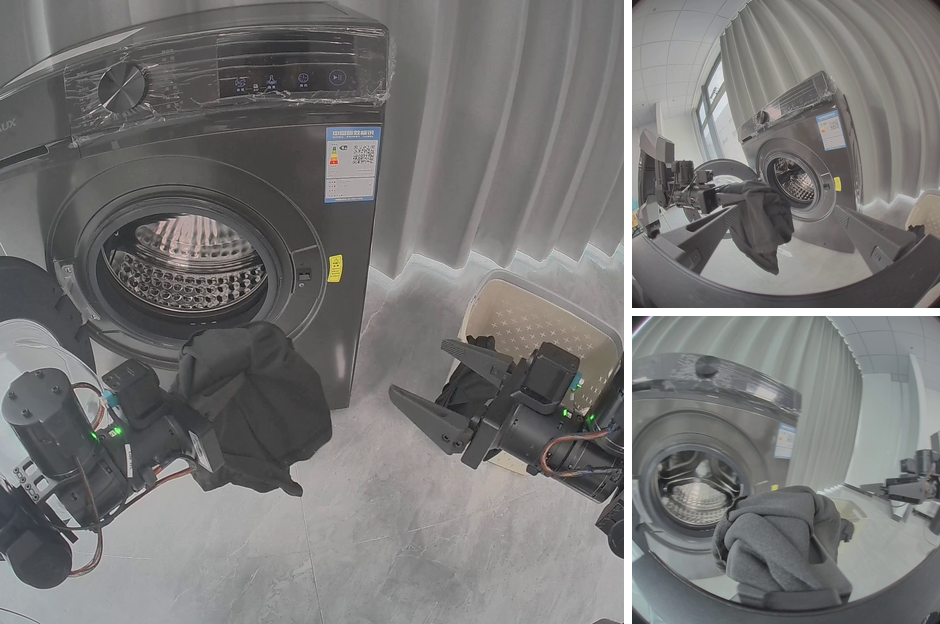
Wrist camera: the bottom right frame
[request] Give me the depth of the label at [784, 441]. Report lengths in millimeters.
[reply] Around 326 millimeters
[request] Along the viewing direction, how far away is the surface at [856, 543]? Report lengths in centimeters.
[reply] Around 66.2 centimeters
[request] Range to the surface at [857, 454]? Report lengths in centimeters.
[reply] Around 206.1 centimeters
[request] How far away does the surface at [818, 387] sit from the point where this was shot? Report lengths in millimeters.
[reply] Around 880 millimeters
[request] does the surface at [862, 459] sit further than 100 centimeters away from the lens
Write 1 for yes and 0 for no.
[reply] 1
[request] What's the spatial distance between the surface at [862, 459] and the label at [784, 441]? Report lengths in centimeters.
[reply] Around 240.4 centimeters
